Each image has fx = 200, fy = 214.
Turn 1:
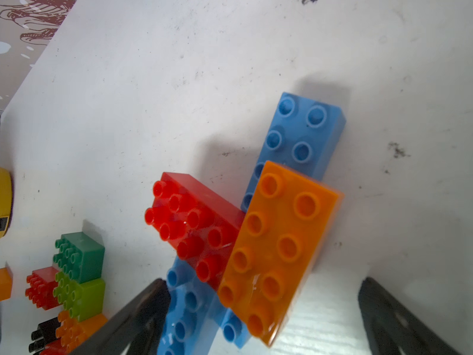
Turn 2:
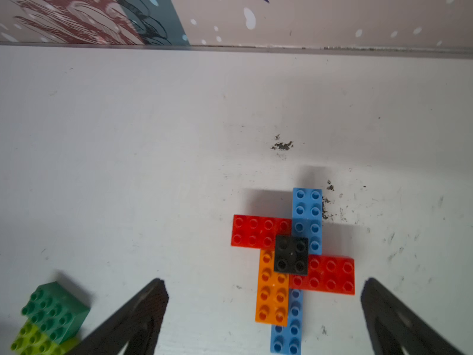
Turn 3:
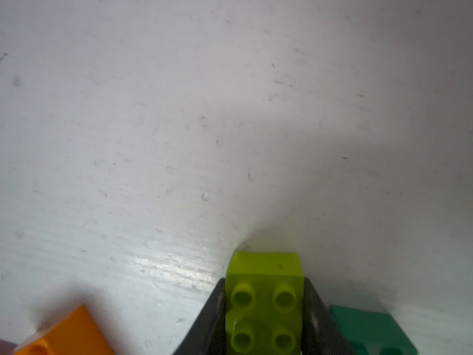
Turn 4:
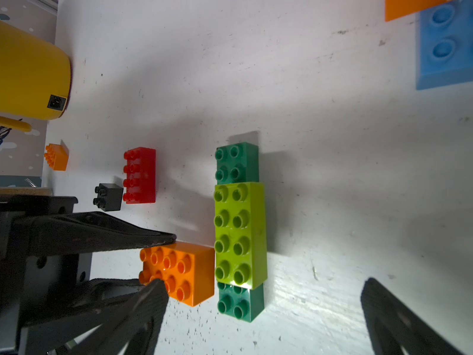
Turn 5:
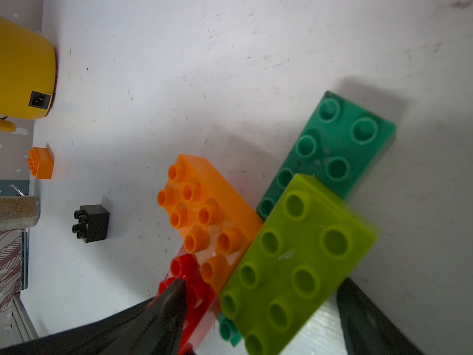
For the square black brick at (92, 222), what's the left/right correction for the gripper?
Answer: 195 millimeters to the left
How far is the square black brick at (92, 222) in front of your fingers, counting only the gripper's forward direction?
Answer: 114 millimeters
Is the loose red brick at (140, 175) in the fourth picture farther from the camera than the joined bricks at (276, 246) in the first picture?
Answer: yes
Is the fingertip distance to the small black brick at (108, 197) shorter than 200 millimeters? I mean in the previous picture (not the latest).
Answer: no
